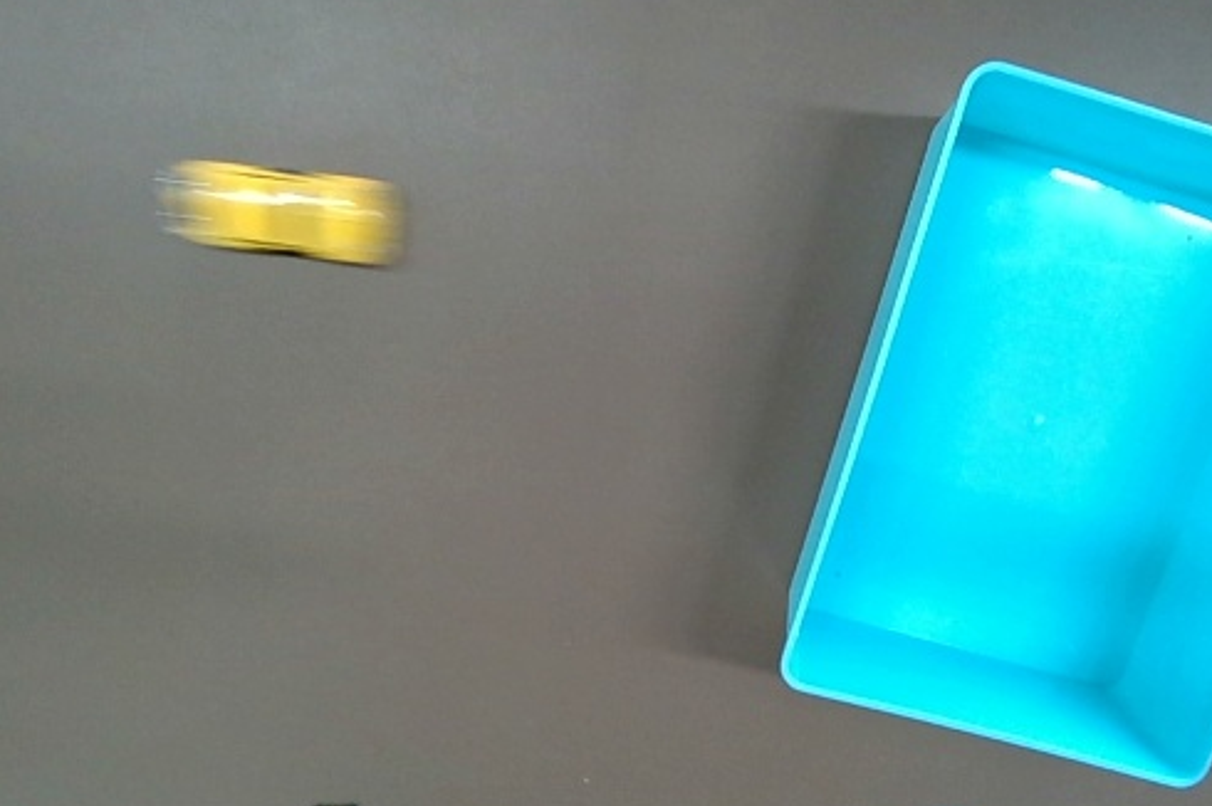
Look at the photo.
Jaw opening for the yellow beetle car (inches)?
2 in.
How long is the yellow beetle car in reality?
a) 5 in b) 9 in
a
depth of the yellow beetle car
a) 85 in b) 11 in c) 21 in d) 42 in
c
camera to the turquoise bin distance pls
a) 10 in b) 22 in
b
